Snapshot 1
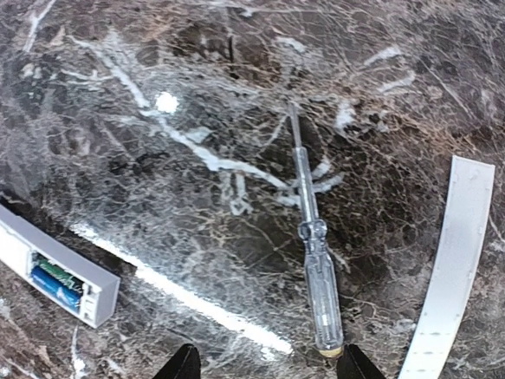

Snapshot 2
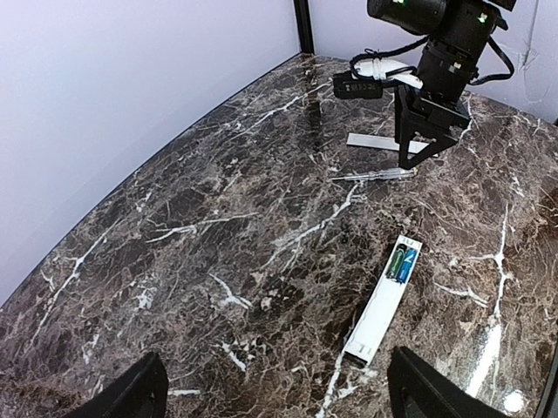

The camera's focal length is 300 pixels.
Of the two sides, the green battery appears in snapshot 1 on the left.
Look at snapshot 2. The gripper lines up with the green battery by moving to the right.
